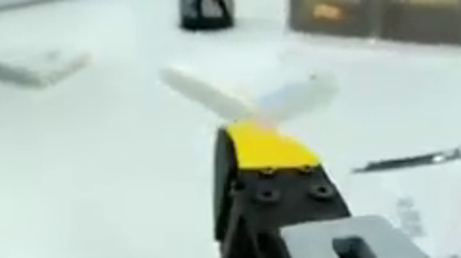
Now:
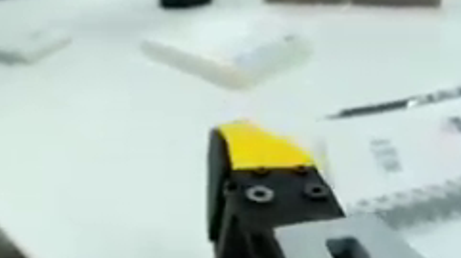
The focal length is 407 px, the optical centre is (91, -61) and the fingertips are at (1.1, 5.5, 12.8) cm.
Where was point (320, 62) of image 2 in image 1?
[345, 102]
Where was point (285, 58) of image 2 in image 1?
[309, 98]
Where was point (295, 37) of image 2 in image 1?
[320, 74]
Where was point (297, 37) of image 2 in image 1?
[322, 74]
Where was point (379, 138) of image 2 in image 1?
[404, 198]
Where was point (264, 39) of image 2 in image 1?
[289, 75]
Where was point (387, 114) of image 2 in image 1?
[413, 169]
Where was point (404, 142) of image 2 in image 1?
[429, 204]
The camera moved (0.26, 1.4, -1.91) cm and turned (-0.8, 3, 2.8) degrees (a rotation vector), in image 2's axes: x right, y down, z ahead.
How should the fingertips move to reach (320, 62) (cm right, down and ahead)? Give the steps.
Same point in image 1: (345, 102)
Lens distortion: too large to triangulate
Depth by eye ≈ 27.9 cm
Right of the camera ≈ 18.4 cm
Down from the camera ≈ 9.9 cm
Offset = (right, down, depth) - fingertips = (18.4, 9.9, 27.9) - (1.1, 5.5, 12.8) = (17.3, 4.4, 15.1) cm
Is that point where the fingertips would close? no
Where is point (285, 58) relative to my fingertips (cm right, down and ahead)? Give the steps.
Same point in image 1: (309, 98)
Lens distortion: too large to triangulate
Depth by eye ≈ 28.7 cm
Right of the camera ≈ 15.5 cm
Down from the camera ≈ 9.5 cm
Offset = (right, down, depth) - fingertips = (15.5, 9.5, 28.7) - (1.1, 5.5, 12.8) = (14.4, 4.0, 15.9) cm
Is that point where the fingertips would close? no
